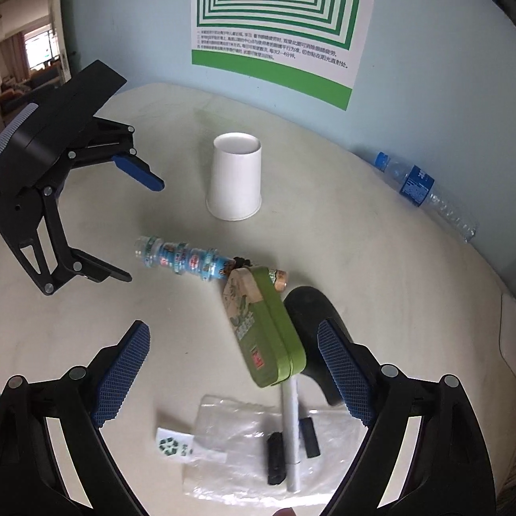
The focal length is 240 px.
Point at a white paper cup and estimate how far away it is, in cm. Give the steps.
Location: (234, 197)
Endpoints: (211, 176), (260, 176)
Span in pixels = 260 - 211 = 49 px
Actual span ≈ 5.4 cm
Depth = focal length * actual span / span in pixels = 240 * 5.4 / 49 = 26.4 cm
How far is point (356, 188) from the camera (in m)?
0.349
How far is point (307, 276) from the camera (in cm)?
25.2
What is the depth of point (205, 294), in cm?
23.4
